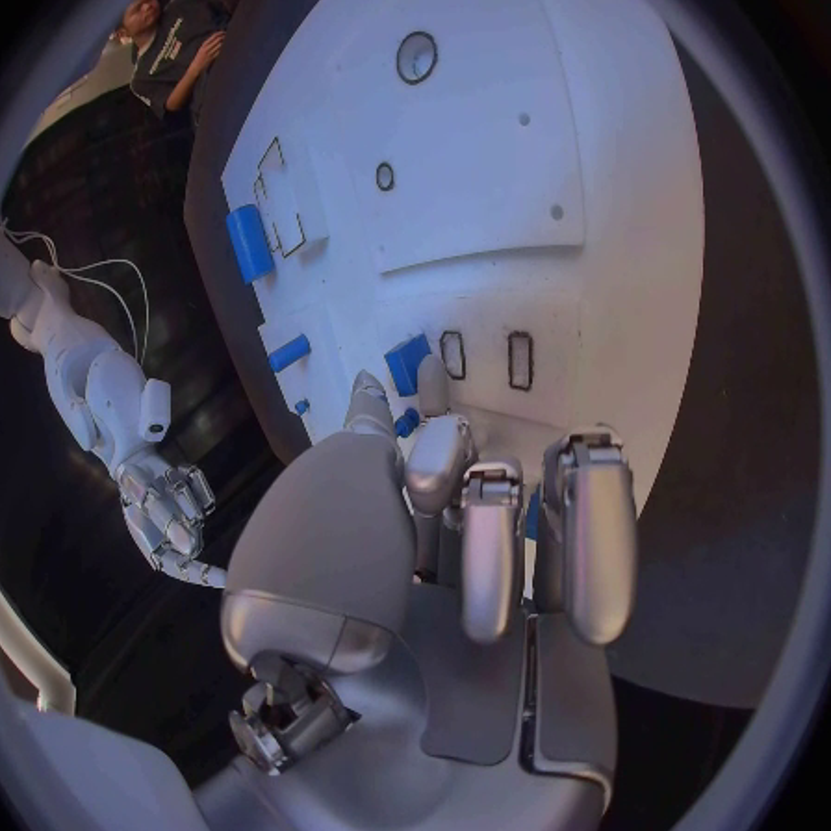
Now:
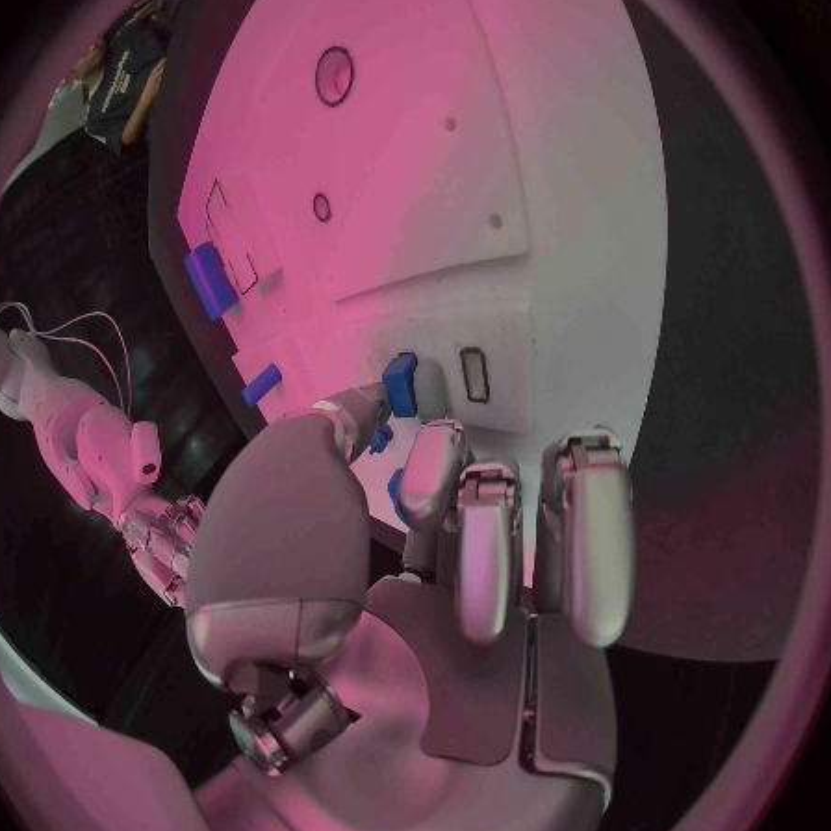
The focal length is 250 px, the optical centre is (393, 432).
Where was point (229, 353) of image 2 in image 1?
[255, 323]
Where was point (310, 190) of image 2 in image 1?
[376, 159]
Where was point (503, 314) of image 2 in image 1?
[555, 301]
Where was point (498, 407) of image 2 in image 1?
[538, 396]
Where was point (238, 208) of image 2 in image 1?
[293, 169]
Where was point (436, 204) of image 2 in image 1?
[502, 189]
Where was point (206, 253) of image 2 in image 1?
[249, 215]
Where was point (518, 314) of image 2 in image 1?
[569, 303]
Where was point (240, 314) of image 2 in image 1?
[273, 283]
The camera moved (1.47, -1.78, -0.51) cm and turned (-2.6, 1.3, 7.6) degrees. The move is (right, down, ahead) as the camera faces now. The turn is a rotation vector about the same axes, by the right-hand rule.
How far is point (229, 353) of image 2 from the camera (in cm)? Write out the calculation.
Same point in image 1: (255, 323)
Lens distortion: too large to triangulate
Estimated depth ~ 31.8 cm
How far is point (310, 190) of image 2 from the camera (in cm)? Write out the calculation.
Same point in image 1: (376, 159)
Lens distortion: too large to triangulate
Estimated depth ~ 9.9 cm
